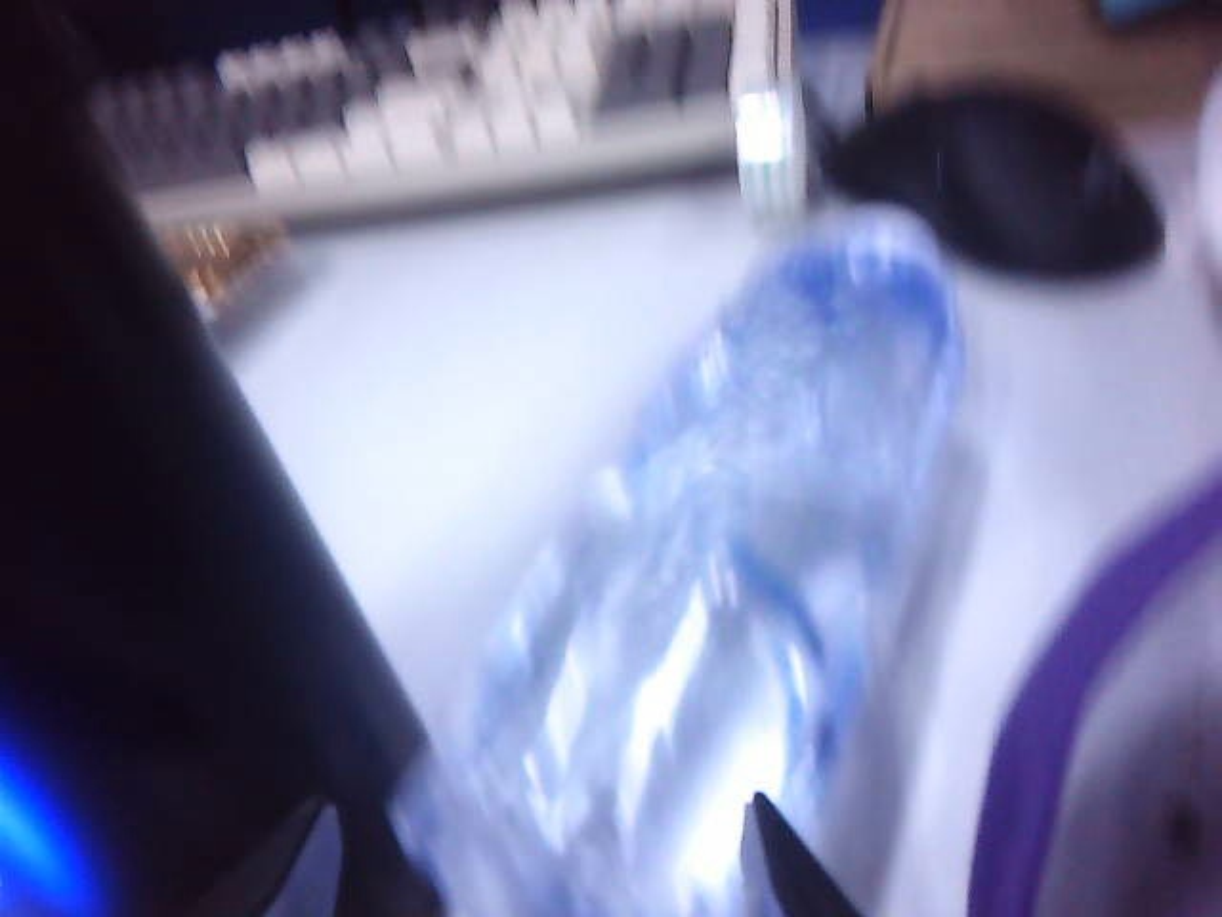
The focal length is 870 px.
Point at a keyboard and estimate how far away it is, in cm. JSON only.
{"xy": [520, 96], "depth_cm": 38.4}
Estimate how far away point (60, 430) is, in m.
0.084
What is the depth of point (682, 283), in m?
0.311
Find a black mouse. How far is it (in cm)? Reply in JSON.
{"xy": [1024, 190], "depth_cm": 25.8}
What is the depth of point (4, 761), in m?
0.091
